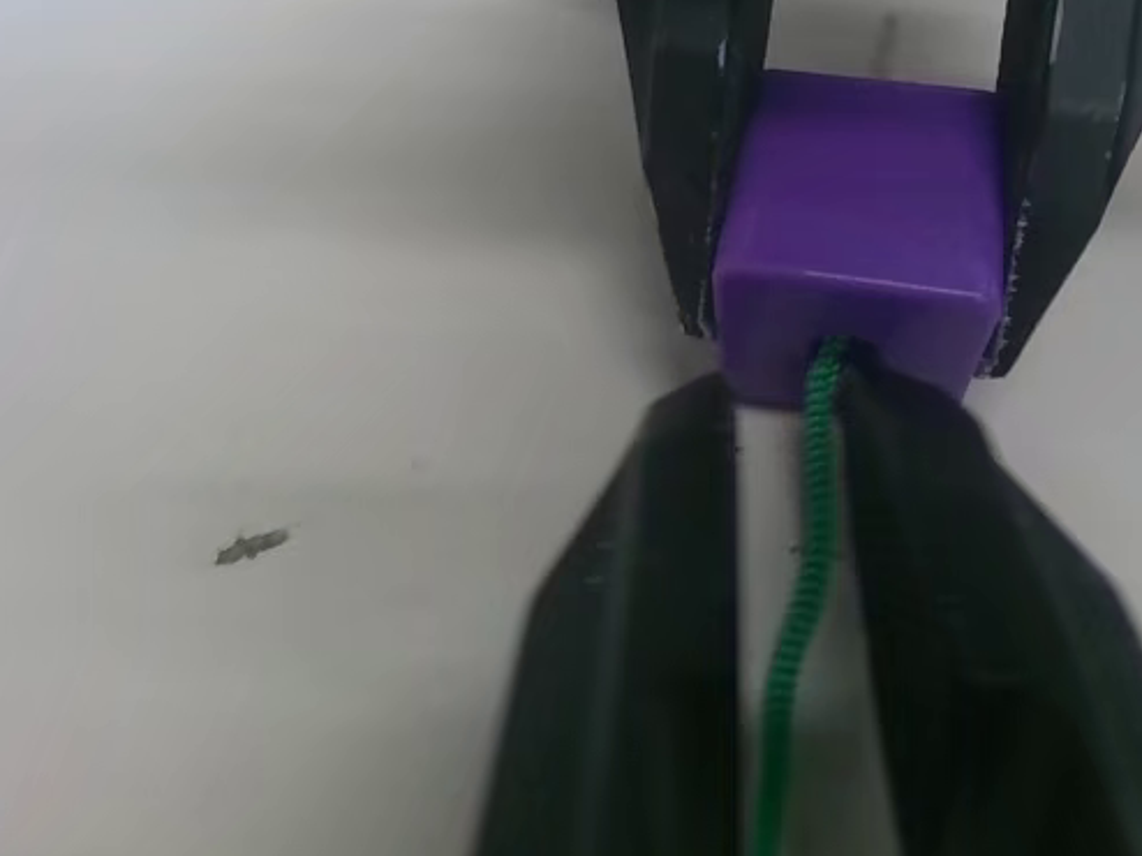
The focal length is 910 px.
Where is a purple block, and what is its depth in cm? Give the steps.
Location: (863, 211)
Edge pixels: (722, 239), (1002, 239)
Size in pixels = 1002 - 722 = 280 px
Real size ~ 2.8 cm
Distance = focal length * real size / size in pixels = 910 * 2.8 / 280 = 9.1 cm
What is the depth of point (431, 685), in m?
0.089
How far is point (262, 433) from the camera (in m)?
0.104
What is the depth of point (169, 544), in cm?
9.6
